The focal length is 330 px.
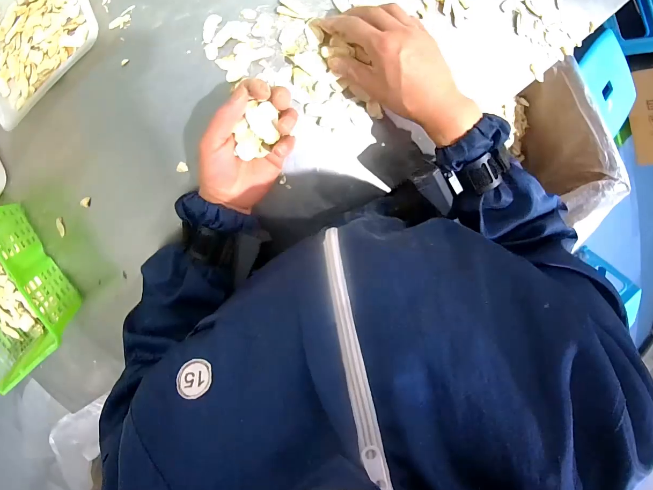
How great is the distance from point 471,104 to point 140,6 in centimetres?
38.5

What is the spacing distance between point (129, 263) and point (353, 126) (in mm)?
333

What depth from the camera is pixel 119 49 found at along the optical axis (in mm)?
277

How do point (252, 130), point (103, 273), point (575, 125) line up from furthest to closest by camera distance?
point (575, 125), point (103, 273), point (252, 130)

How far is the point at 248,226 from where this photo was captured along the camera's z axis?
0.341m

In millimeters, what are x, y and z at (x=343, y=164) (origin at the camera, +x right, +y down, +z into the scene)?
(19, -91, 368)

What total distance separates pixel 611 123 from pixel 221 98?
0.990 m

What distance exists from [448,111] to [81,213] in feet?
1.486

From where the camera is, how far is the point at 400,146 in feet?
1.231

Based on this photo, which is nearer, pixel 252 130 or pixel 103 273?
pixel 252 130

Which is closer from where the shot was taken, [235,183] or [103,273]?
[235,183]

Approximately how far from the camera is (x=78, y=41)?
0.247 meters

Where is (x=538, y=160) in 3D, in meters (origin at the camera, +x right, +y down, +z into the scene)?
(0.583, -0.214, 0.748)

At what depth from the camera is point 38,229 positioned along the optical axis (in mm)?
334

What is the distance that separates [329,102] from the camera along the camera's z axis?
0.337 meters

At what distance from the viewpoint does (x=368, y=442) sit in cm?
15.2

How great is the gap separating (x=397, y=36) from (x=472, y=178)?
0.149 m

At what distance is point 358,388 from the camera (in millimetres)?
171

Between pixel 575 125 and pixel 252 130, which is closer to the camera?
pixel 252 130

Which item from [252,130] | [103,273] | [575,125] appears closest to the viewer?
[252,130]

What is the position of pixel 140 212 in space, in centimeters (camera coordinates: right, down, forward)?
(-23.0, -3.4, 36.1)

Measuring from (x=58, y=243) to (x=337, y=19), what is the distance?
45.6cm

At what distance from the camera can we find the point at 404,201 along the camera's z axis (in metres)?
0.386
